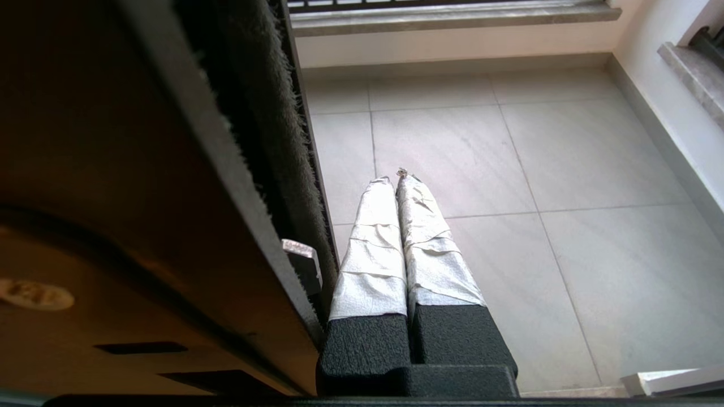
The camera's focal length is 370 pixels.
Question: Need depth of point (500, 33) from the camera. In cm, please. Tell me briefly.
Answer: Around 159 cm.

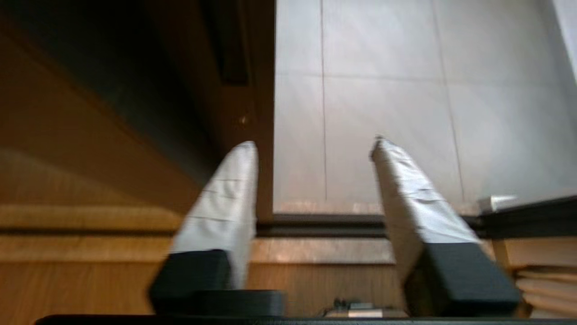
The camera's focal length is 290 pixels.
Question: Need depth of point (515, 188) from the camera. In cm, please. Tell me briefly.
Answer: Around 126 cm.

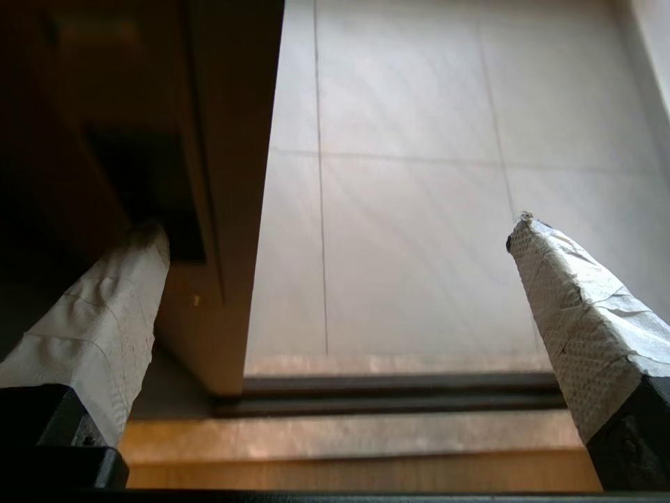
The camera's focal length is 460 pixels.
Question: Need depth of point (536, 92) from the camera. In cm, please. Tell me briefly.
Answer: Around 160 cm.

